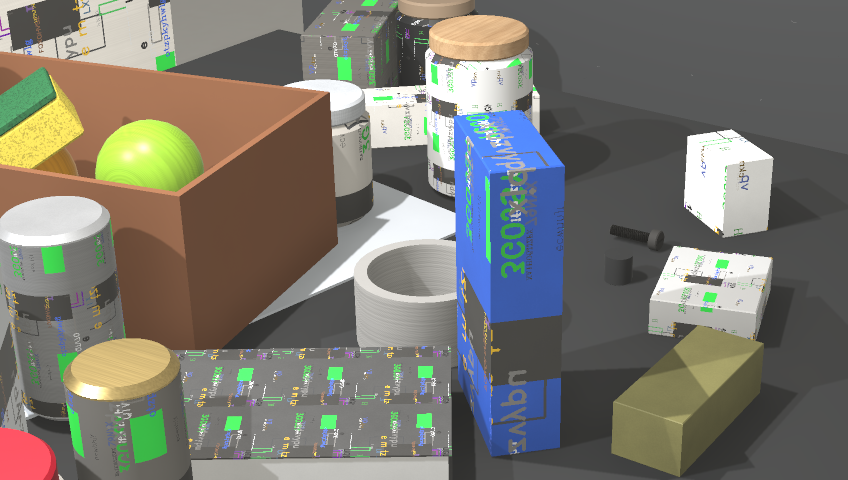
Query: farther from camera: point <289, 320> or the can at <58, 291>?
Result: Point <289, 320>
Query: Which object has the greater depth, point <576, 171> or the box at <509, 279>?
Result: Point <576, 171>
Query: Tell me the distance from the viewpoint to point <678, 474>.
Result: 79.9 centimeters
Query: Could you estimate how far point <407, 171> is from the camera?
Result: 121.3 centimeters
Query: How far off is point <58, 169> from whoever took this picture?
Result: 107.5 centimeters
